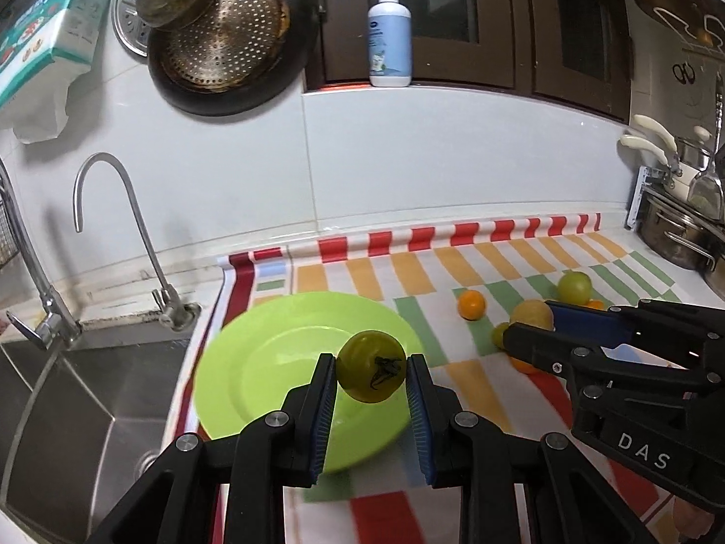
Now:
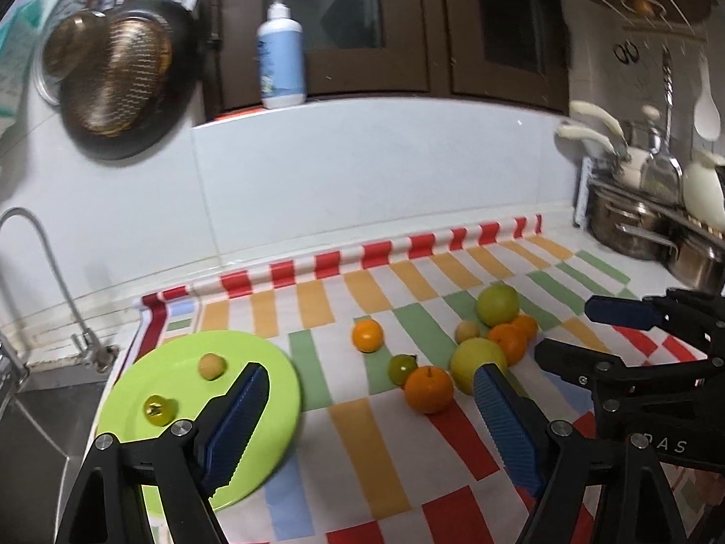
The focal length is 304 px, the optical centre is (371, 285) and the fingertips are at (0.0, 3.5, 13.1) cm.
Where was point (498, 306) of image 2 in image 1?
[578, 289]
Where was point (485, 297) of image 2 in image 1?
[565, 281]
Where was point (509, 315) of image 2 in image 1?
[586, 299]
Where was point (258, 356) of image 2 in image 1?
[374, 317]
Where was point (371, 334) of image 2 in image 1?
[477, 303]
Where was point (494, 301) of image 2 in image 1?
[575, 285]
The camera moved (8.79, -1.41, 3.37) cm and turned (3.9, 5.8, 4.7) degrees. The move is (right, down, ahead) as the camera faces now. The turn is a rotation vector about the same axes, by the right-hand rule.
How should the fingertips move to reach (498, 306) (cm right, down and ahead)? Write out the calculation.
In image 1: (578, 289)
Lens distortion: too large to triangulate
Depth by eye ~ 30.5 cm
Right of the camera ~ 13.6 cm
Down from the camera ~ 2.2 cm
From the fingertips = (right, down, depth) - fingertips = (13.6, 2.2, 30.5) - (0.0, 3.5, 13.1) = (13.6, -1.3, 17.4) cm
Between the fingers? no
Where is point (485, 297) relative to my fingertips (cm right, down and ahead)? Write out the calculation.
In image 1: (565, 281)
Lens distortion: too large to triangulate
Depth by eye ~ 31.5 cm
Right of the camera ~ 12.5 cm
Down from the camera ~ 1.2 cm
From the fingertips = (right, down, depth) - fingertips = (12.5, 1.2, 31.5) - (0.0, 3.5, 13.1) = (12.5, -2.3, 18.4) cm
Between the fingers? no
